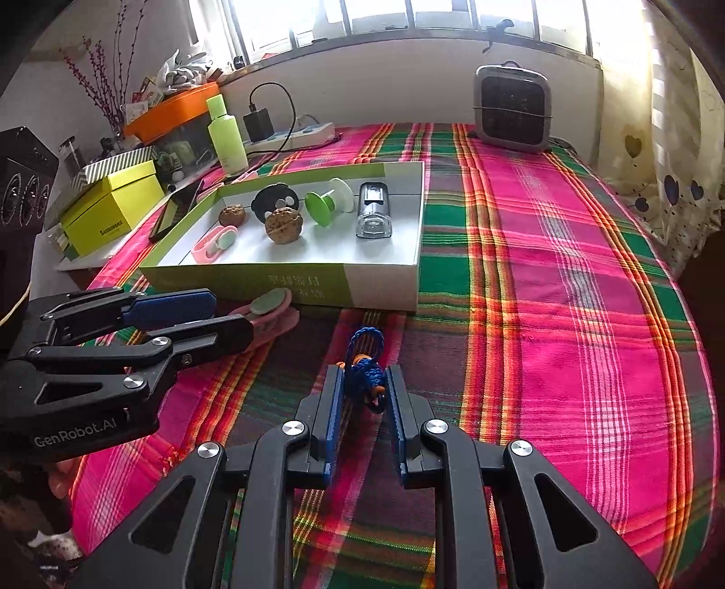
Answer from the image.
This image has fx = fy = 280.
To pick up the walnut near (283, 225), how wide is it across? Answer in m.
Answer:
Looks like 0.031 metres.
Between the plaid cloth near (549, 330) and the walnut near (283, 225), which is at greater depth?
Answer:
That would be the walnut.
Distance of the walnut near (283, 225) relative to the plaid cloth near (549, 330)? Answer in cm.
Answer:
The distance is about 20.3 centimetres.
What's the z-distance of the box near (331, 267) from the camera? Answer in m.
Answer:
I'd estimate 0.144 metres.
